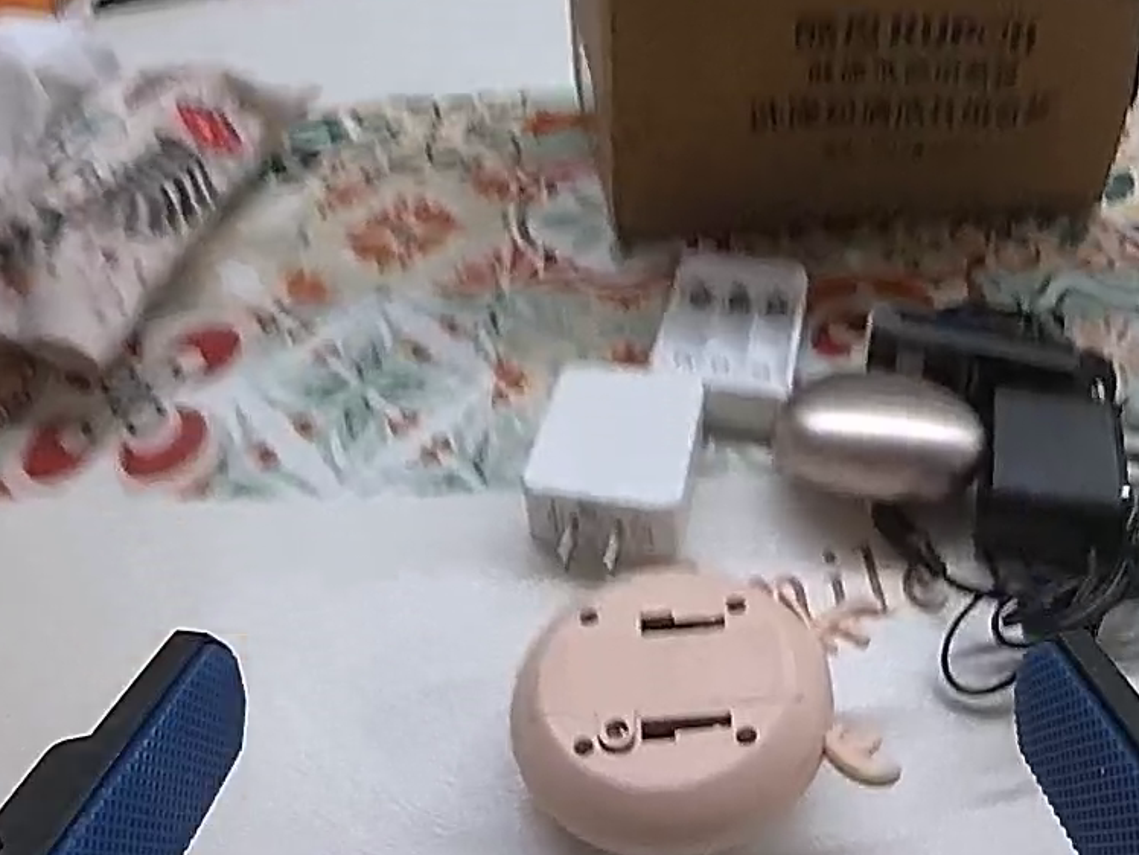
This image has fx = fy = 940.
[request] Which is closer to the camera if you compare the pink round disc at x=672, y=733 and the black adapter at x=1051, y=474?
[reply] pink round disc
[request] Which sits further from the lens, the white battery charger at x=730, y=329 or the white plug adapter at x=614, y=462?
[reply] white battery charger
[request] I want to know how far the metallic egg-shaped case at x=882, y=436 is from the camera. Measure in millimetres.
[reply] 251
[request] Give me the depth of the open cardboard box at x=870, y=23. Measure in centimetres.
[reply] 31.8
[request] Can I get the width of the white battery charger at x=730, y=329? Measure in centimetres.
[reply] 4.8
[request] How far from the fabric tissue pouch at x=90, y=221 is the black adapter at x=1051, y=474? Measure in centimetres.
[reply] 34.1
